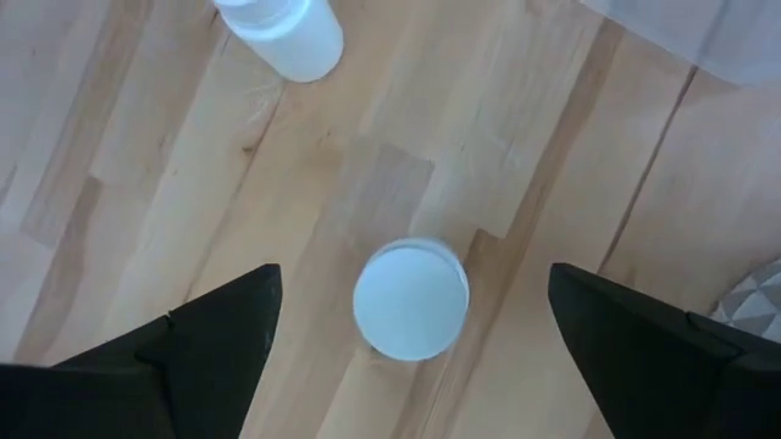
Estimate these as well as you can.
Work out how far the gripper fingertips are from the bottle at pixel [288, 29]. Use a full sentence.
From the end effector fingertips to the bottle at pixel [288, 29] it is 0.113 m.
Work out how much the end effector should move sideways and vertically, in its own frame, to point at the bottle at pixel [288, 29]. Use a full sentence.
The alignment correction needed for the bottle at pixel [288, 29] in the gripper frame is 0.050 m left and 0.071 m up.
